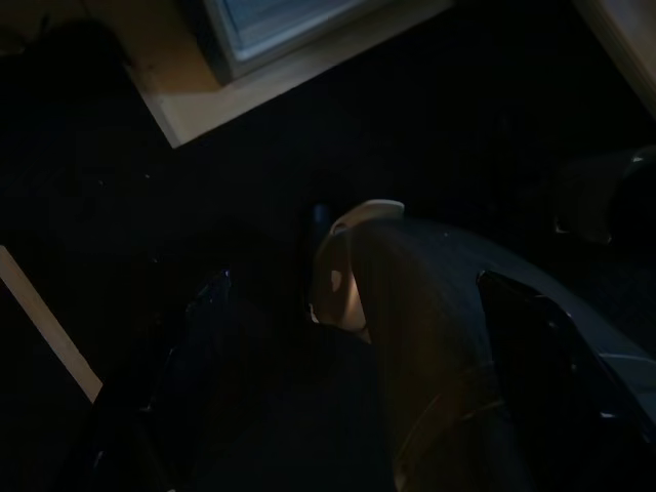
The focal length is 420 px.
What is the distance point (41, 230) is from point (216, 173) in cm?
25.7

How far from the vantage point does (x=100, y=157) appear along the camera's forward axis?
598 millimetres

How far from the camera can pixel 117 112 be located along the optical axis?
0.598 meters

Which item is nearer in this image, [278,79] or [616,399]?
[616,399]

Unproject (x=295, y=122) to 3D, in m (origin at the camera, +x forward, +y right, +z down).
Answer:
(0.641, -0.056, -0.184)

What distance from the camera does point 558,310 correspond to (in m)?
0.083

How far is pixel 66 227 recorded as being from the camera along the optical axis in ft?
1.952

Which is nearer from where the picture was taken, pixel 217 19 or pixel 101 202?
pixel 217 19

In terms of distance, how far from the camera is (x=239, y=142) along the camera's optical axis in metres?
0.630

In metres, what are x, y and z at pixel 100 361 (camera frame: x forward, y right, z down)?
(0.614, -0.342, 0.176)

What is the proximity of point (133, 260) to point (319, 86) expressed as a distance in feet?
1.255

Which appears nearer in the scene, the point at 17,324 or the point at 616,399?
the point at 616,399

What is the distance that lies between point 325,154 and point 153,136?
0.841 ft

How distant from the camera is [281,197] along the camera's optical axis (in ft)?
2.113

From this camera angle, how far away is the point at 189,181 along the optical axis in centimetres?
62.5

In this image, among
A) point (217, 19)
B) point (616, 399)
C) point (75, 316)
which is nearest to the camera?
point (616, 399)

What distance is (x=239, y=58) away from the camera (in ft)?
1.754

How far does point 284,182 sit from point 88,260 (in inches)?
12.07

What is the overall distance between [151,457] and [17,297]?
66.9 cm

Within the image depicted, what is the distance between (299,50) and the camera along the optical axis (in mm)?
630

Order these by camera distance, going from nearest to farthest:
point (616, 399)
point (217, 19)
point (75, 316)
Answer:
point (616, 399) → point (217, 19) → point (75, 316)

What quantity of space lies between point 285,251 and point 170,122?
0.255 metres

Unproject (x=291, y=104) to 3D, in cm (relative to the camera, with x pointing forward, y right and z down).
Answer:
(63.7, -6.1, -21.1)
